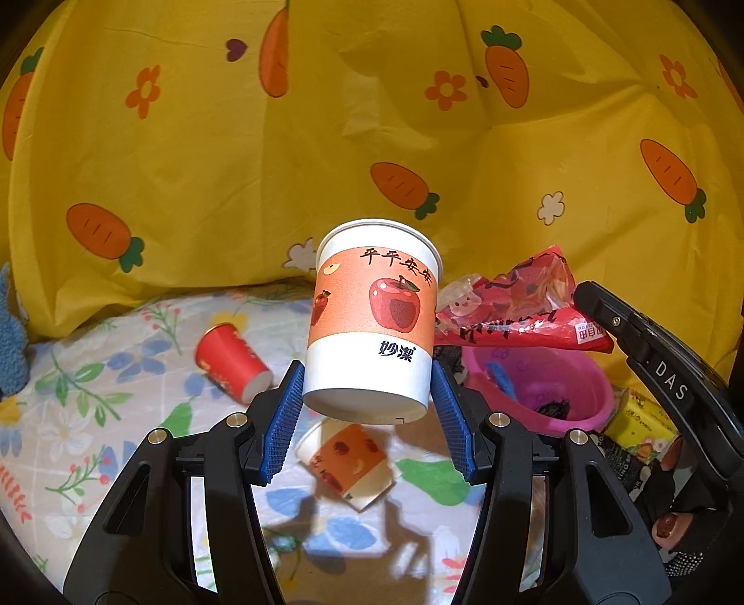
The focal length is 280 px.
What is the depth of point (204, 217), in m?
0.34
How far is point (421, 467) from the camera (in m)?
0.26
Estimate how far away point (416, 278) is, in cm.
12.1
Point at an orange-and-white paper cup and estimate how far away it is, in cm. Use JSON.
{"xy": [370, 343], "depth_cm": 9.9}
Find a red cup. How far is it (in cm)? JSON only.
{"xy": [223, 353], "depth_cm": 28.8}
